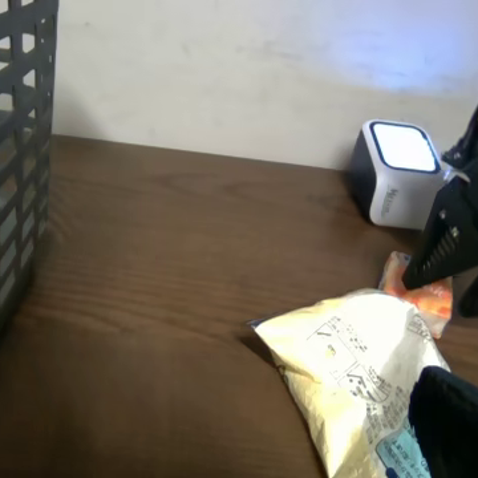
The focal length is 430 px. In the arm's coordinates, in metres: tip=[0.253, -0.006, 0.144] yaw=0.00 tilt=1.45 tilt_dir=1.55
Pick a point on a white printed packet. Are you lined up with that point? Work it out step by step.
White printed packet: at (352, 347)
Where the gripper would land if lowered straight down: below the picture
Error right in the picture ~ 0.110 m
Error up in the picture ~ 0.124 m
Picture right, in the arm's axes = (cos(yaw), sin(yaw)) = (cos(0.00), sin(0.00)) = (1.000, 0.000)
Picture up, in the arm's axes = (-sin(yaw), cos(yaw)) = (0.000, 1.000)
Move = error right * picture right + error up * picture up = 0.110 * (1.000, 0.000) + 0.124 * (0.000, 1.000) = (0.110, 0.124) m
Goal = tip + move = (0.253, -0.006) + (0.110, 0.124) = (0.363, 0.118) m
Length of the move = sqrt(0.110**2 + 0.124**2) = 0.166 m
Lined up (within 0.02 m)? 0.166 >= 0.02, so no
